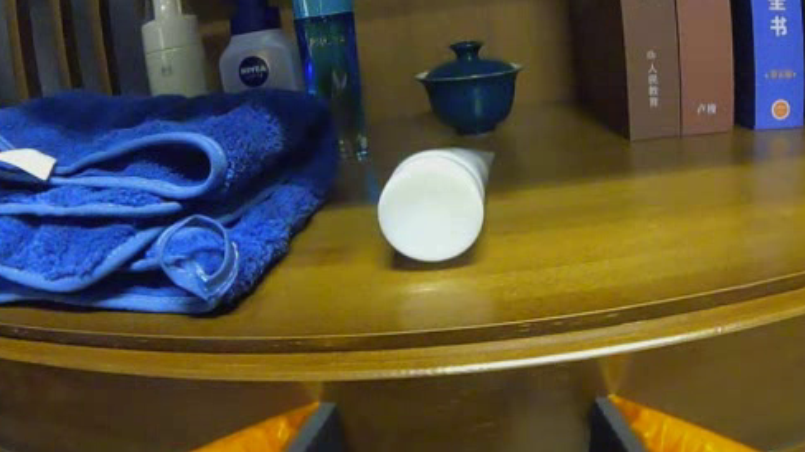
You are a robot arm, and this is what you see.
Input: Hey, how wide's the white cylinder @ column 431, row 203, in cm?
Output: 3.6 centimetres wide.
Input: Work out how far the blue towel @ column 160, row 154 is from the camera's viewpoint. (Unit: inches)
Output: About 7.2 inches from the camera.
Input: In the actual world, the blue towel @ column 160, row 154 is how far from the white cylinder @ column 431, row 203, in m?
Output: My estimate is 0.107 metres.
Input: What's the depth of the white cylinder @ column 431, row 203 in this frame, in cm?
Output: About 18.0 centimetres.
